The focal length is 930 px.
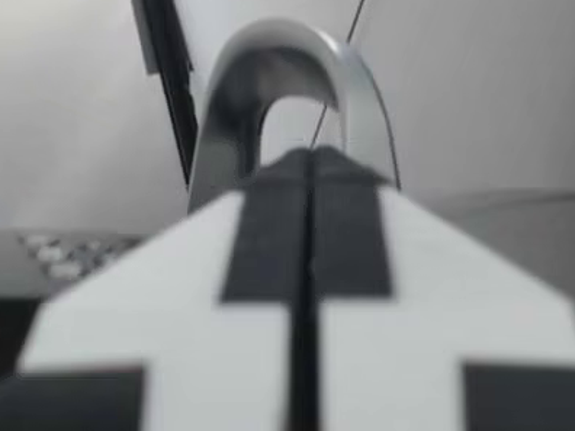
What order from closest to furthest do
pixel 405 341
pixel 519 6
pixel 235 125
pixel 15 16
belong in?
pixel 405 341
pixel 235 125
pixel 519 6
pixel 15 16

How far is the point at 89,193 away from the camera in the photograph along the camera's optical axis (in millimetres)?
907

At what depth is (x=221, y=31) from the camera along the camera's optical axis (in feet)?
2.537

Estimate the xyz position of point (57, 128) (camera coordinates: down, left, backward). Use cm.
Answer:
(-8.4, 22.2, -89.4)

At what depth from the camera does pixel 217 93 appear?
295 mm

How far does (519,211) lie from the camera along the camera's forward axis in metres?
0.360

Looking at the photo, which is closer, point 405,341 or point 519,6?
point 405,341

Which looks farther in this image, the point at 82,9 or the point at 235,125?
the point at 82,9

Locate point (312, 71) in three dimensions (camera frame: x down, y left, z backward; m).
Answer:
(-0.039, -0.007, -0.247)

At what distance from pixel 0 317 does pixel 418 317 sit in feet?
0.492

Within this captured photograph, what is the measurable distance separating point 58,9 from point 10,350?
72.1cm

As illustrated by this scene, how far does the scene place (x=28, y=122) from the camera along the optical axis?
891 mm

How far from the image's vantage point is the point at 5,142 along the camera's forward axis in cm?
89.4

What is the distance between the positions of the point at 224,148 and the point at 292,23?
6.9 centimetres

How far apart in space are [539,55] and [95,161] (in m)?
0.555

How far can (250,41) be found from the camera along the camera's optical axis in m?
0.269

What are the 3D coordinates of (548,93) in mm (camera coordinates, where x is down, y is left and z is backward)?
(-59, -125, -442)

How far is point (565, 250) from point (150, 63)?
2.035 feet

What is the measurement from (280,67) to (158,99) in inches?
25.21

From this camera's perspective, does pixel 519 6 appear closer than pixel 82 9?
Yes

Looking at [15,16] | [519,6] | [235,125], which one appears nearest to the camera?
[235,125]

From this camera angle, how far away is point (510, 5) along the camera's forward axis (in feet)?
1.471

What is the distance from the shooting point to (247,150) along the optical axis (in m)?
0.307
